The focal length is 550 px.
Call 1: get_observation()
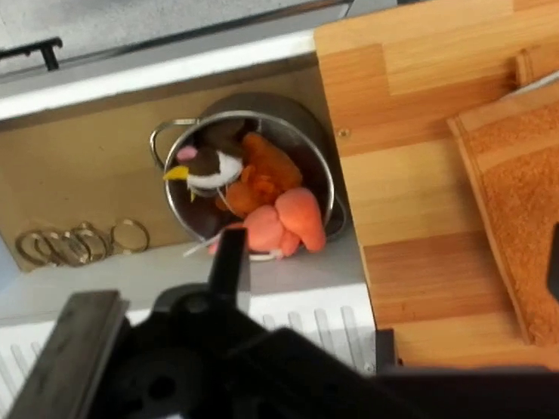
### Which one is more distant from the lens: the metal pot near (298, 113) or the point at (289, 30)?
the metal pot near (298, 113)

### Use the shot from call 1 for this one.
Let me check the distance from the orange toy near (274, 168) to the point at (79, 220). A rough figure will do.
196 millimeters

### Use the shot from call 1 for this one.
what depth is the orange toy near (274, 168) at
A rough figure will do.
400 millimeters

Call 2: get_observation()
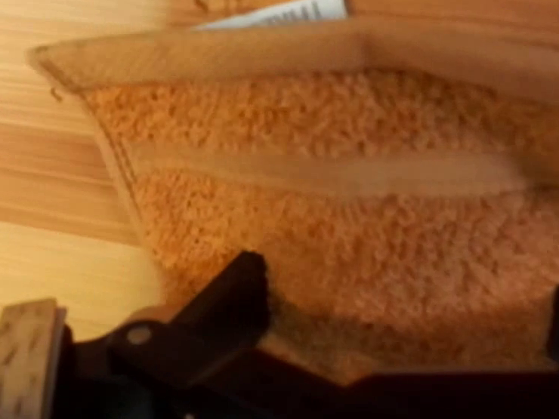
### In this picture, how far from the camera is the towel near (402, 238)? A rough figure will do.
136 millimeters

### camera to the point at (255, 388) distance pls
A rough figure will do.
86 millimeters

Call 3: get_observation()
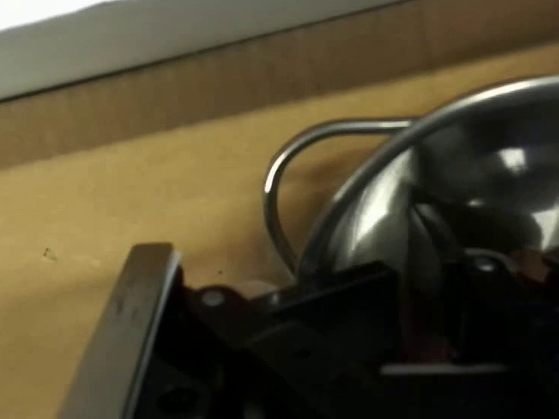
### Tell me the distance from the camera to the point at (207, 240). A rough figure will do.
174 millimeters

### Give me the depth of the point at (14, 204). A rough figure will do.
176 millimeters

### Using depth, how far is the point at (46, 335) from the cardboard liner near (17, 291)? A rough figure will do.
17 millimeters

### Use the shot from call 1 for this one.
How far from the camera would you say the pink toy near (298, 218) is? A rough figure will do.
389 millimeters

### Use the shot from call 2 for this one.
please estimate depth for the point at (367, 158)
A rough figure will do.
131 millimeters

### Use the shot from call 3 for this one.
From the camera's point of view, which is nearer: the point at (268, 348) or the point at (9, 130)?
the point at (268, 348)

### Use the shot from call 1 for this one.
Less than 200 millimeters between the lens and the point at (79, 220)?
no

